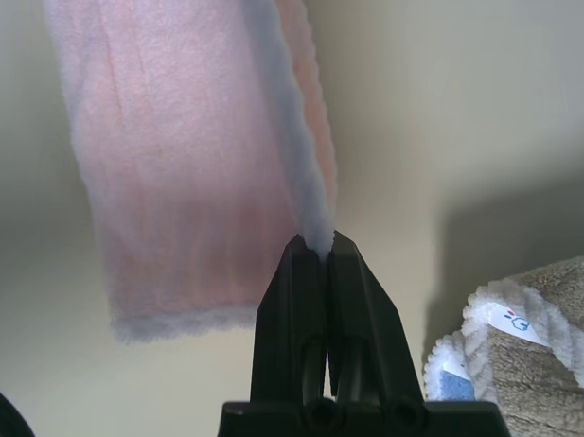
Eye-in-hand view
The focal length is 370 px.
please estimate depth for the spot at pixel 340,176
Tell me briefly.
18.3 cm, roughly.
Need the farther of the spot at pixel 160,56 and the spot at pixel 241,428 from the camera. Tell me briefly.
Farther: the spot at pixel 160,56
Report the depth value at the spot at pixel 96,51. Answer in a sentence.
I'd estimate 14.0 cm.
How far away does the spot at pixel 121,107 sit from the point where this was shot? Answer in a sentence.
I'd say 14.4 cm.
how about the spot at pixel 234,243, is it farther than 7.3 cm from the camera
yes
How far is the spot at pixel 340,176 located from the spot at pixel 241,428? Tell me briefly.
Straight line: 13.8 cm.
